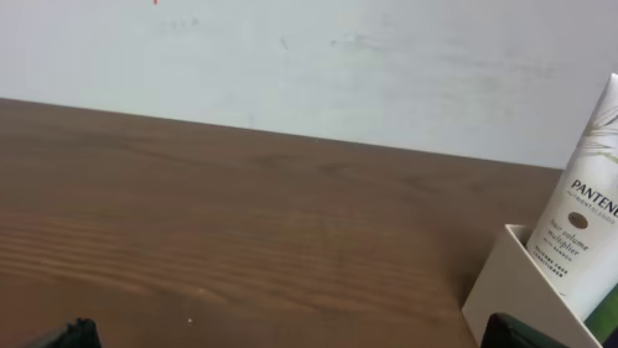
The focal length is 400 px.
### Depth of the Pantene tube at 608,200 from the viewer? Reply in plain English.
The Pantene tube at 608,200 sits 233 millimetres from the camera.

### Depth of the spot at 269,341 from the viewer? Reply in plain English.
The spot at 269,341 sits 285 millimetres from the camera.

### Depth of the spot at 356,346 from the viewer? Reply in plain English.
The spot at 356,346 sits 294 millimetres from the camera.

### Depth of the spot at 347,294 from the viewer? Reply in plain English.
The spot at 347,294 sits 340 millimetres from the camera.

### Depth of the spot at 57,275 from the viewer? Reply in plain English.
The spot at 57,275 sits 305 millimetres from the camera.

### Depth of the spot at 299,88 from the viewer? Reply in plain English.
The spot at 299,88 sits 587 millimetres from the camera.

